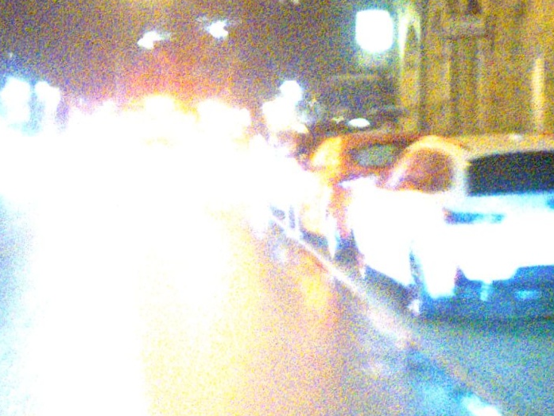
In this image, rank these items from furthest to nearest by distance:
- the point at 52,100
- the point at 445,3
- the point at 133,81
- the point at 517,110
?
the point at 133,81
the point at 52,100
the point at 445,3
the point at 517,110

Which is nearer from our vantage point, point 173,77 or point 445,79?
point 445,79

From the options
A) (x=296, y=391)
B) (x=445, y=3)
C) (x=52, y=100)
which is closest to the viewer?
(x=296, y=391)

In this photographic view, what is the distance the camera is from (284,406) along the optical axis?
25.1 ft

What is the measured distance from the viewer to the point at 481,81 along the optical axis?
25.4 metres

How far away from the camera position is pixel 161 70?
7634 centimetres

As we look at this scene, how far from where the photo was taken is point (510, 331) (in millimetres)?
10118

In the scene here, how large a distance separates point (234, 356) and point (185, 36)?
68.0m

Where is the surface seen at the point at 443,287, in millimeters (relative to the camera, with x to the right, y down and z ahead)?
(1316, 599, 10372)

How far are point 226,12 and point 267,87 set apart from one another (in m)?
9.87

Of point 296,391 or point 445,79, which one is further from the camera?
point 445,79

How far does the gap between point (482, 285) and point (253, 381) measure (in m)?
2.61

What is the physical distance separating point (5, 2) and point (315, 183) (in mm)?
53634

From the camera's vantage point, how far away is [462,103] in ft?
84.1

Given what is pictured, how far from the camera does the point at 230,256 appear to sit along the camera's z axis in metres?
16.1

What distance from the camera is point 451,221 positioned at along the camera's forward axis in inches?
412

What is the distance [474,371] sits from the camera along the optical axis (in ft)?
29.2

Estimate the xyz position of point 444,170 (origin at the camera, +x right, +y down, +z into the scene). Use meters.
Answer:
(1.37, -0.30, 10.65)

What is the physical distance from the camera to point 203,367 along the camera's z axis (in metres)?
8.65

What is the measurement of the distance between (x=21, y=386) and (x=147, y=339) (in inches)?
83.8

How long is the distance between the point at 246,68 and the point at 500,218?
2282 inches

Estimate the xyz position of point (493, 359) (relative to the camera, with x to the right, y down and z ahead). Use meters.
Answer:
(1.50, 1.00, 9.12)

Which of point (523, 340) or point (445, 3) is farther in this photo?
point (445, 3)
